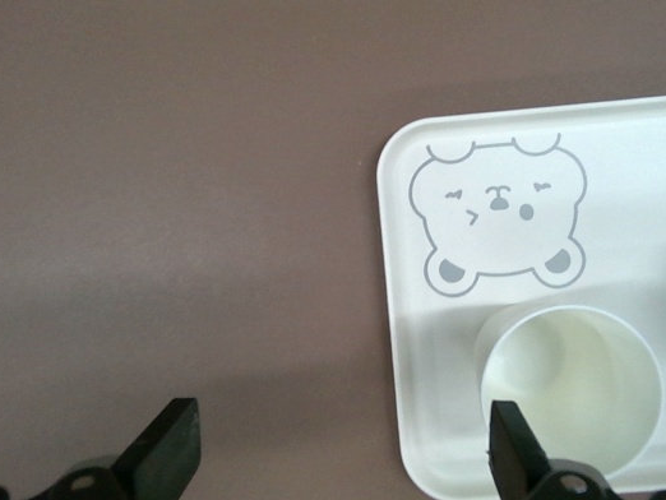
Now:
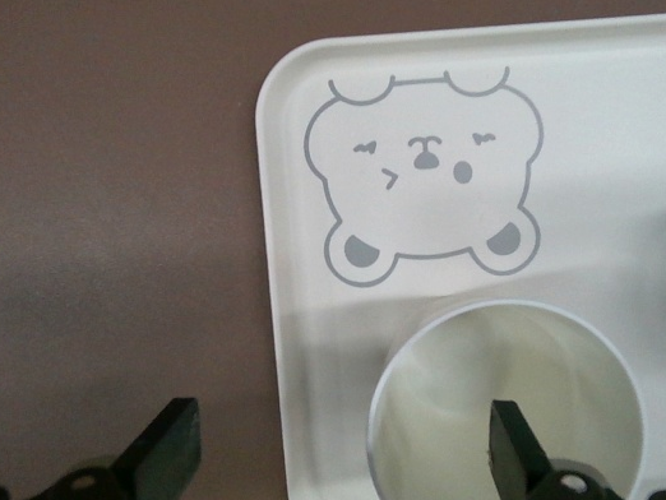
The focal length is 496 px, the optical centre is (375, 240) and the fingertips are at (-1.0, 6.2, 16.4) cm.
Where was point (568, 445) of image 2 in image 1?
[609, 416]
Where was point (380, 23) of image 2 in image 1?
[464, 103]
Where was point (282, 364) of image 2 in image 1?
[396, 354]
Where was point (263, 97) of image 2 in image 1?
[382, 160]
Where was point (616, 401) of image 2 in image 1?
[645, 384]
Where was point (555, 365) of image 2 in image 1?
[601, 356]
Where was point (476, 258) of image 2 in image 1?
[537, 275]
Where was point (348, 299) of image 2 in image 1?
[442, 305]
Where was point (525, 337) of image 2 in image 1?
[576, 334]
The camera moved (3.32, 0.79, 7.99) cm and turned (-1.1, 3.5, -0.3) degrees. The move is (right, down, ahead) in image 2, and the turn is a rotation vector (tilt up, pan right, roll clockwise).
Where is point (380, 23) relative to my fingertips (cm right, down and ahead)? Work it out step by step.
Same point in image 1: (464, 103)
Lens distortion: small
Without the rotation = (464, 103) rotated by (1.1, -3.5, 0.3) degrees = (434, 94)
Disparity in y = 94 - 23 = 71 px
Pixels from centre = 94 - 240 = -146 px
Depth = (focal length * move down - pixels from centre * move ahead) / disparity = (496 * 0.79 - (-146) * 7.99) / 71 = (391.84 - (-1166.54)) / 71 = 1558.38 / 71 = 21.9 cm
Right of the camera = (x - centre x) * depth / focal length = (380 - 375) * 21.9 / 496 = 0.2 cm
Down from the camera = (y - centre y) * depth / focal length = (23 - 240) * 21.9 / 496 = -9.6 cm
From the fingertips = (right, down, depth) - fingertips = (0.2, -9.6, 21.9) - (-1.0, 6.2, 16.4) = (1.2, -15.8, 5.5) cm
If I closed now, would that point be between the fingertips? no
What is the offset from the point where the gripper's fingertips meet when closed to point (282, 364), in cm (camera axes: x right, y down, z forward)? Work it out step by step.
Same point in image 1: (396, 354)
Lens distortion: small
Without the rotation = (396, 354) rotated by (1.1, -3.5, 0.3) degrees = (365, 344)
Disparity in x = 365 - 282 = 83 px
Pixels from centre = 365 - 375 = -10 px
Depth = (focal length * move right - pixels from centre * move ahead) / disparity = (496 * 3.32 - (-10) * 7.99) / 83 = (1646.72 - (-79.9)) / 83 = 1726.62 / 83 = 20.8 cm
Right of the camera = (x - centre x) * depth / focal length = (282 - 375) * 20.8 / 496 = -3.9 cm
Down from the camera = (y - centre y) * depth / focal length = (364 - 240) * 20.8 / 496 = 5.2 cm
From the fingertips = (right, down, depth) - fingertips = (-3.9, 5.2, 20.8) - (-1.0, 6.2, 16.4) = (-2.9, -1.0, 4.4) cm
If I closed now, would that point be between the fingertips? no
